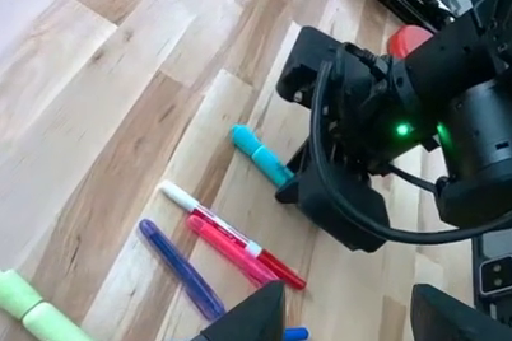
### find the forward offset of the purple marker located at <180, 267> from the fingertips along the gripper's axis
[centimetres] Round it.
17 cm

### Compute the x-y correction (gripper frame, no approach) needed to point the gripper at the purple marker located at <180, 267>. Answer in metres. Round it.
left: 0.11 m; down: 0.07 m

